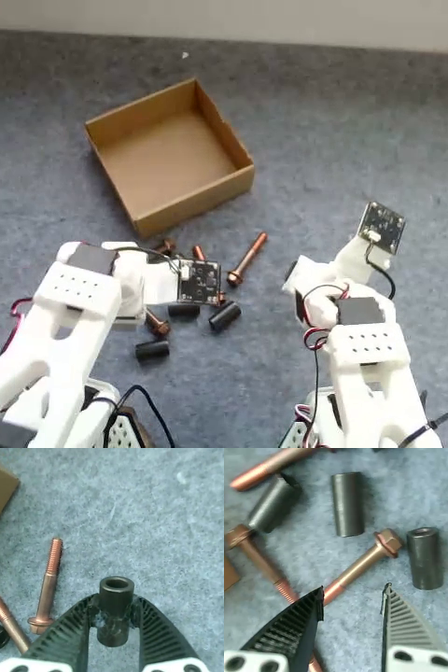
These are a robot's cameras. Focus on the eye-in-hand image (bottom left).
Q1. Estimate the distance from the camera to the dark sleeve @ (116, 588). In centimetres, please.
A1. 10.6

Q2. Estimate the distance from the camera to the spot at (188, 475). In centimetres, please.
A2. 14.6

Q3. Estimate the distance from the camera to the spot at (120, 584). In centimetres, please.
A3. 12.0

Q4. Estimate the distance from the camera to the spot at (186, 504). In centimetres, please.
A4. 14.6

Q5. Estimate the distance from the camera to the spot at (116, 492). In centimetres, please.
A5. 16.3

Q6. Estimate the distance from the camera to the spot at (48, 531). In centimetres, please.
A6. 18.3

Q7. So which is further, the spot at (189, 625) or the spot at (98, 527)?
A7. spot at (98, 527)

